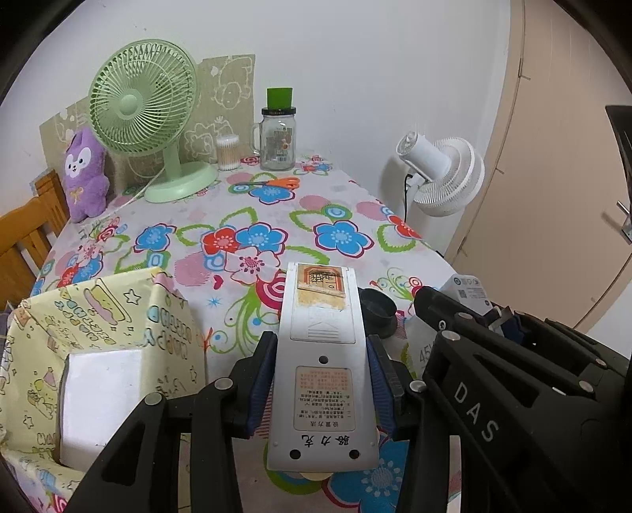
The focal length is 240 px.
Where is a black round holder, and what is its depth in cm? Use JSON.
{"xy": [377, 310], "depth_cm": 22.5}
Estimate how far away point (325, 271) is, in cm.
15.2
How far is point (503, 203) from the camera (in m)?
0.864
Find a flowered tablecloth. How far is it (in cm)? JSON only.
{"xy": [277, 221], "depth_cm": 35.0}
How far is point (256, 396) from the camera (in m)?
0.077
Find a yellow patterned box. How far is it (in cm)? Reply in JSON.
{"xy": [119, 316], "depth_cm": 14.7}
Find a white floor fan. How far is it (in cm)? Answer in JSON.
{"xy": [442, 174], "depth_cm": 61.7}
